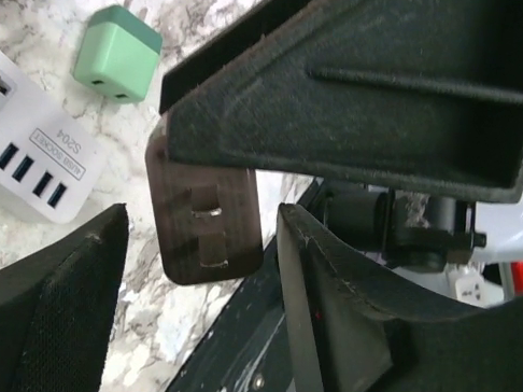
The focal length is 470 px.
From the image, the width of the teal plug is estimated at 44 mm.
